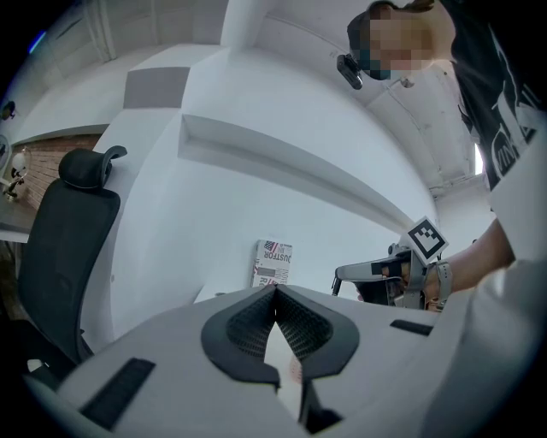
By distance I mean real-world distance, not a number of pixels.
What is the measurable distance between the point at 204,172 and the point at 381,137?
201.0 centimetres

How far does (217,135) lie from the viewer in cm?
58.8

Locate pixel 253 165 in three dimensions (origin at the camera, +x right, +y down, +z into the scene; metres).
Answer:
(-0.115, -0.300, 0.686)

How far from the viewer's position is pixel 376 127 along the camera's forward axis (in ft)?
4.073

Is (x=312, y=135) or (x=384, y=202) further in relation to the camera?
(x=384, y=202)

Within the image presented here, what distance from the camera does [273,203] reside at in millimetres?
683

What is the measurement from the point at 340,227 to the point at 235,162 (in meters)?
0.773

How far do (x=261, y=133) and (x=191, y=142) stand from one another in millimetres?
405

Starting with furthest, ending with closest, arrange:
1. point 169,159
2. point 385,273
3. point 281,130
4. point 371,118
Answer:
point 371,118 → point 281,130 → point 169,159 → point 385,273

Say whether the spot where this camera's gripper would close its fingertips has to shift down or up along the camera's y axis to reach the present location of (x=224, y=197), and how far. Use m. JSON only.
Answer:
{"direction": "up", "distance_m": 0.160}

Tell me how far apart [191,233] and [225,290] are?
28.9 centimetres

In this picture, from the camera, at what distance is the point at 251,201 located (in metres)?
0.643

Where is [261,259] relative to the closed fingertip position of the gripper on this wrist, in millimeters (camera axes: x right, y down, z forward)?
(-63, 132, 462)

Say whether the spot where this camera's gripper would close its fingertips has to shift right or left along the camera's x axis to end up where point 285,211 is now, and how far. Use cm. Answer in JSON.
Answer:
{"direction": "right", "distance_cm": 5.2}

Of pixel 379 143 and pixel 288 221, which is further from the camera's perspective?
pixel 379 143

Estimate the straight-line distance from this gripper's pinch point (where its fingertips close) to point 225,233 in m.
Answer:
0.516

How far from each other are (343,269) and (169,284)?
659 millimetres

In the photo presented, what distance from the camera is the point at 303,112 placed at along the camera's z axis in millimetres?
703

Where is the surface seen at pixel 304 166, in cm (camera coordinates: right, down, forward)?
(18.8, -32.3, 74.7)

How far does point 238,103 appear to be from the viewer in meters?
0.549

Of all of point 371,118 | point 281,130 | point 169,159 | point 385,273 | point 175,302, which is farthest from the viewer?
point 371,118

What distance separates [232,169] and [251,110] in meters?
0.341

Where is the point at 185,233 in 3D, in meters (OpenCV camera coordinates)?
(-0.398, 0.063, 0.510)

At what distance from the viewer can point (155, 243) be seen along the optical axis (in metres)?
0.452

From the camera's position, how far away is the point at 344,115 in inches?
36.27

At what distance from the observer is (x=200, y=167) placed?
0.587 meters

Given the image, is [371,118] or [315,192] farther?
[371,118]
